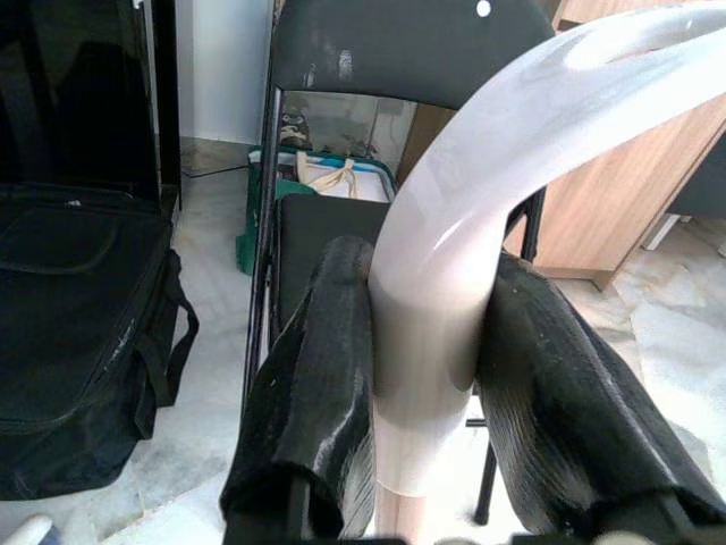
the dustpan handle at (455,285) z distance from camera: 7 centimetres
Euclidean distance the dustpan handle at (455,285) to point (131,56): 94 centimetres
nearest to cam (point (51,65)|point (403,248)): point (403,248)
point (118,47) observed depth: 81 centimetres
